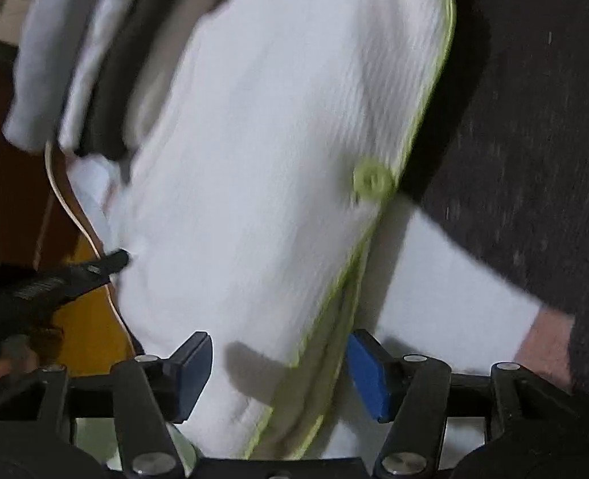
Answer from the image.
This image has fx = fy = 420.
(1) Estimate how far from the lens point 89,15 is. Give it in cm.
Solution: 39.2 cm
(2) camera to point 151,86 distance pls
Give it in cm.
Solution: 44.7 cm
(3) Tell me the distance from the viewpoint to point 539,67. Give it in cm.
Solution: 13.2 cm
